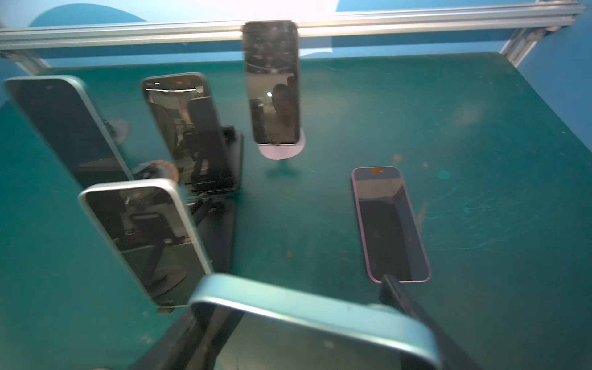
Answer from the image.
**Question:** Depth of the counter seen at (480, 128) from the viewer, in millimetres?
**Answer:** Somewhere near 359 millimetres.

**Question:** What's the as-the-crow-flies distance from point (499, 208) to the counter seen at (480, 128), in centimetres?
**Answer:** Best guess: 14.5 centimetres.

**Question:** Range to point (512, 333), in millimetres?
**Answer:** About 213 millimetres from the camera.

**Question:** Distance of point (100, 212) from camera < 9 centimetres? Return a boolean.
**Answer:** False

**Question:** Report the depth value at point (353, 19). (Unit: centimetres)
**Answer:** It's about 41.3 centimetres away.

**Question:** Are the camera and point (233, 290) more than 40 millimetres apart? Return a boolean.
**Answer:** True

